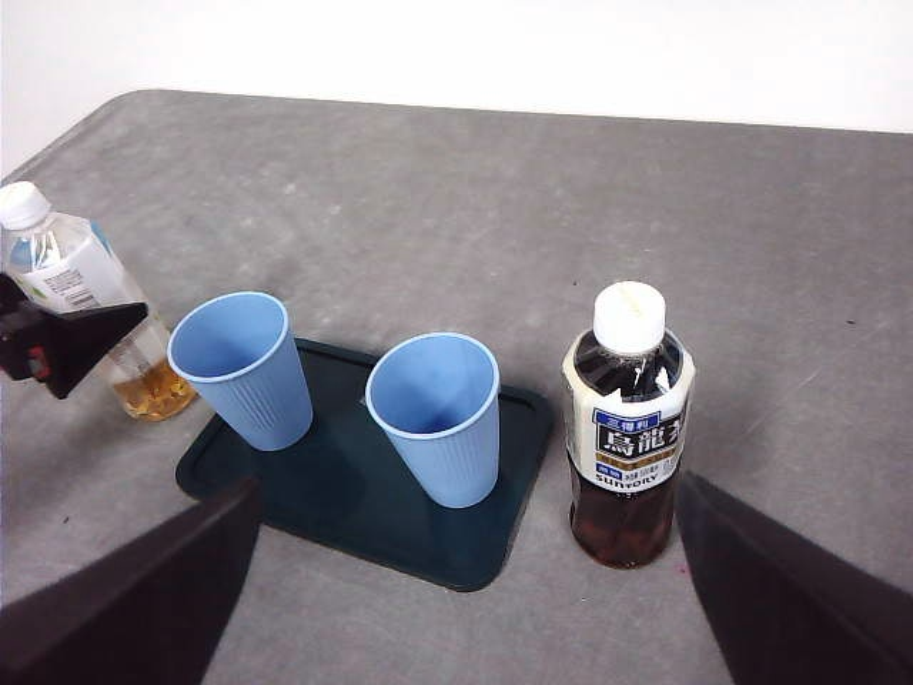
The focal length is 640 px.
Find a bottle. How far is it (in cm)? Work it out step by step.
Pixel: (629, 370)
Endpoints: (565, 415), (683, 433)
Size in pixels = √((683 - 565)² + (433 - 415)²) = 119 px
True size ≈ 5.7 cm
Depth = focal length · true size / size in pixels = 640 · 5.7 / 119 = 30.7 cm
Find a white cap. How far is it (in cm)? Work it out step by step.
Pixel: (629, 317)
Endpoints: (629, 281), (629, 354)
Size in pixels = 354 - 281 = 73 px
True size ≈ 3.2 cm
Depth = focal length · true size / size in pixels = 640 · 3.2 / 73 = 28.1 cm
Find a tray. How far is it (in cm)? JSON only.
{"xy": [340, 491], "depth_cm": 47.0}
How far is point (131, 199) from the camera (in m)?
0.777
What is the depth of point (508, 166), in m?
0.724
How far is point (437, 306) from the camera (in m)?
0.591
